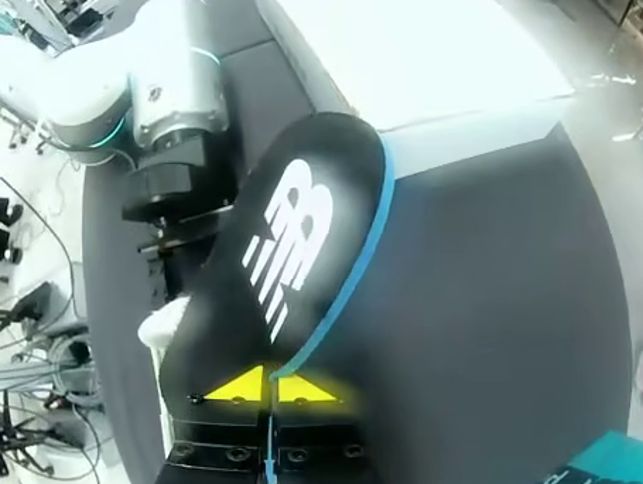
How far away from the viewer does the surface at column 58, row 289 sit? Seen from the camera, the surface at column 58, row 289 lies at a depth of 75.7 cm.
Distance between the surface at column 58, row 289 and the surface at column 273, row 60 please Going straight from the surface at column 58, row 289 to the surface at column 273, row 60 covers 105.2 cm.
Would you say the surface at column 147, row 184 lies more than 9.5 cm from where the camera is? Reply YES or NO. YES.
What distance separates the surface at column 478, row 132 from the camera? In this image, the depth of the surface at column 478, row 132 is roughly 24.4 cm.
